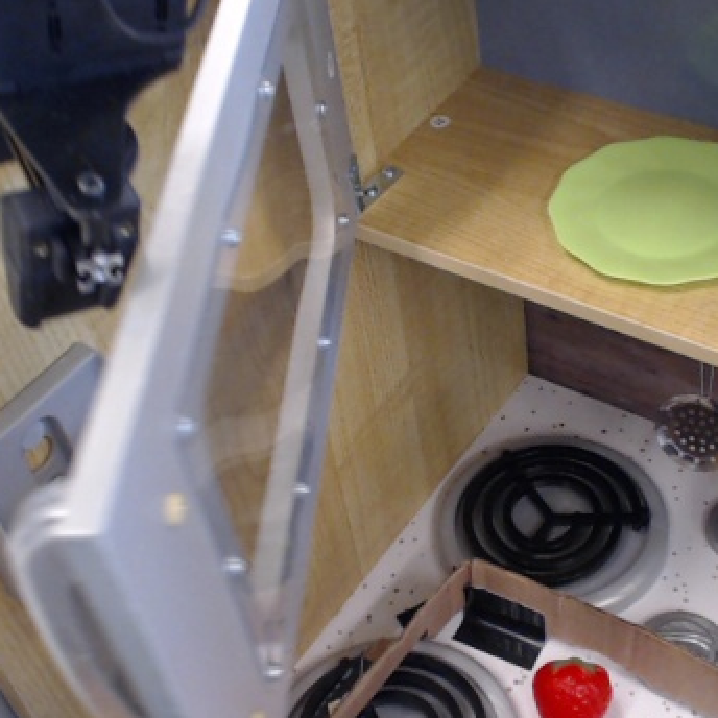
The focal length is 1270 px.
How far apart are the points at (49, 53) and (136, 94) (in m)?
0.022
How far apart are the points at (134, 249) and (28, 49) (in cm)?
5.3
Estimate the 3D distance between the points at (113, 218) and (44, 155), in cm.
2.4
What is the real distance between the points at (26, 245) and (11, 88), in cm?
3.4
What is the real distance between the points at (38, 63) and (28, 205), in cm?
3.1
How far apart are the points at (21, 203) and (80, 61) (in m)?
0.034
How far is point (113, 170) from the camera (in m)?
0.277
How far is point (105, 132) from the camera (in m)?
0.282
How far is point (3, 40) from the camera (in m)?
0.269
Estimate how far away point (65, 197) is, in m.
0.270
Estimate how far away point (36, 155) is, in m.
0.274
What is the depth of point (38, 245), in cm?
28.7
